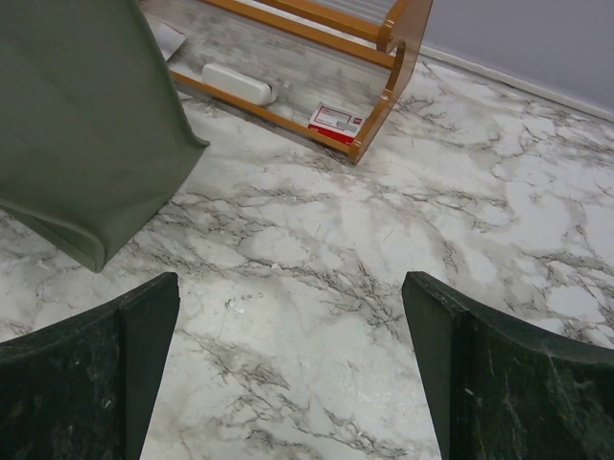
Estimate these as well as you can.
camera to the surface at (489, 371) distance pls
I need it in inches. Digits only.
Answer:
3.2
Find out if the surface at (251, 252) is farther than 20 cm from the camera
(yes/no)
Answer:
Yes.
